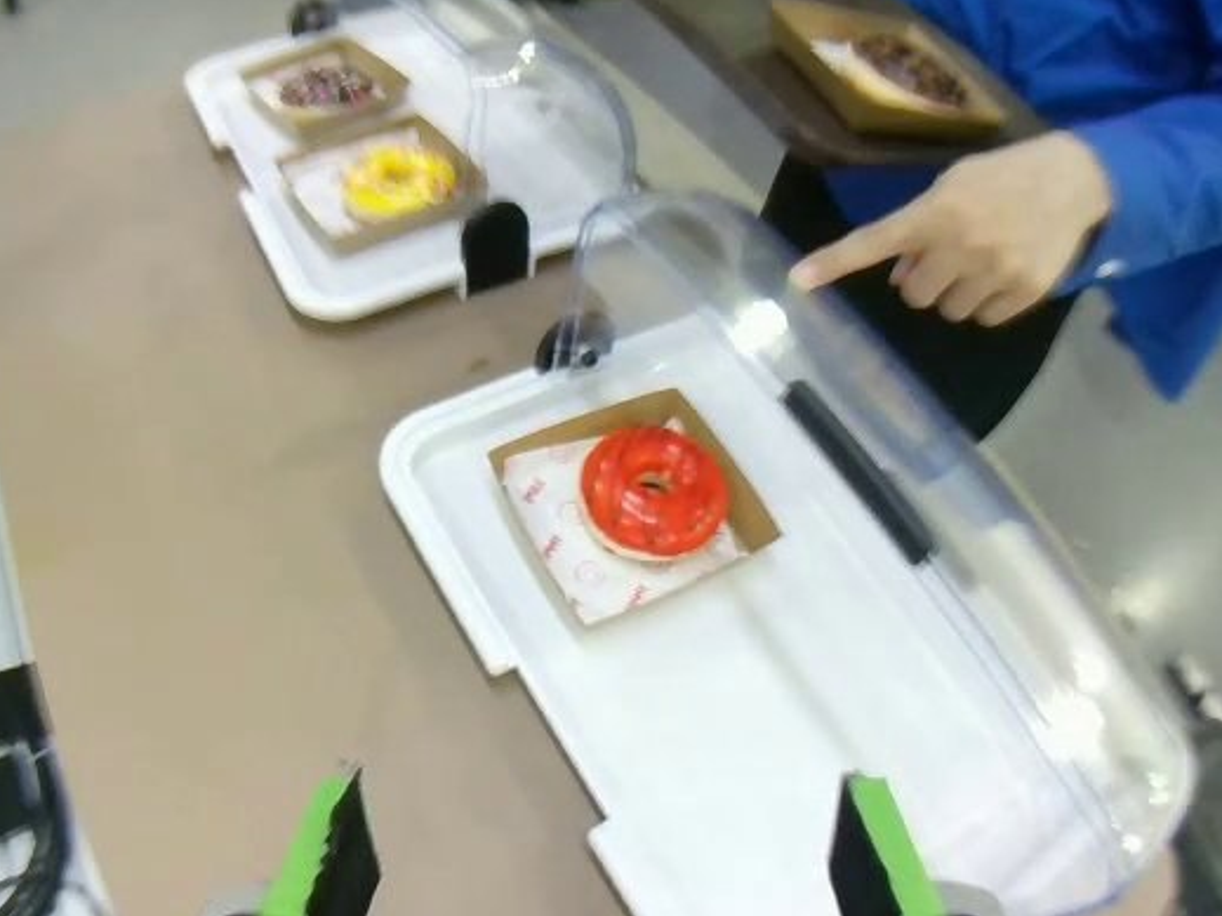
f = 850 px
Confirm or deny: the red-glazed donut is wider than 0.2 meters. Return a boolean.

False

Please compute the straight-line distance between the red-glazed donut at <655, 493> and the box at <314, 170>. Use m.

About 0.442 meters

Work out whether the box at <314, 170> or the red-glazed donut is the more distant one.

The box

